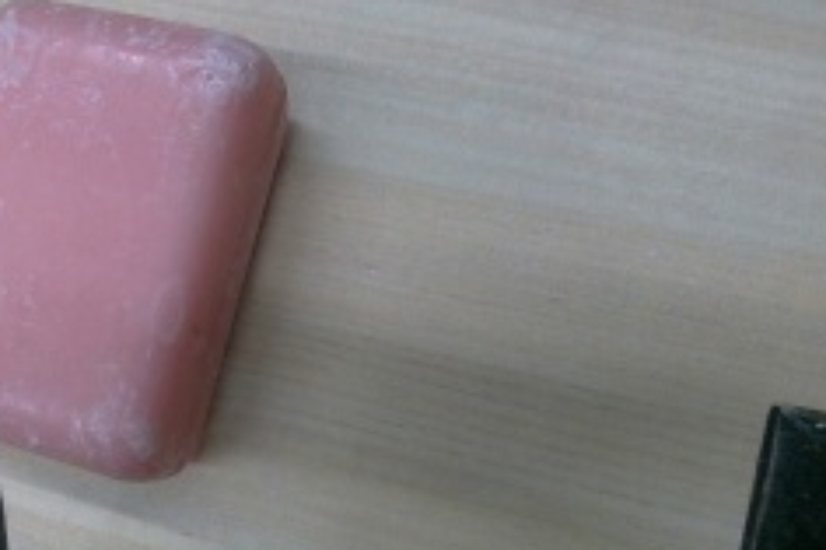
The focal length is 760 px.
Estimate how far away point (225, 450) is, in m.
0.150
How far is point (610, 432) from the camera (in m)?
0.136
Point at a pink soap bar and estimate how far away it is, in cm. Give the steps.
Location: (120, 134)
Edge pixels: (34, 451), (151, 22)
Apparent size = sqrt((151 - 34)^2 + (451 - 22)^2) = 445 px
Real size ≈ 7.4 cm
Depth = focal length * real size / apparent size = 760 * 7.4 / 445 = 12.6 cm
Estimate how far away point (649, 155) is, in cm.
13.6
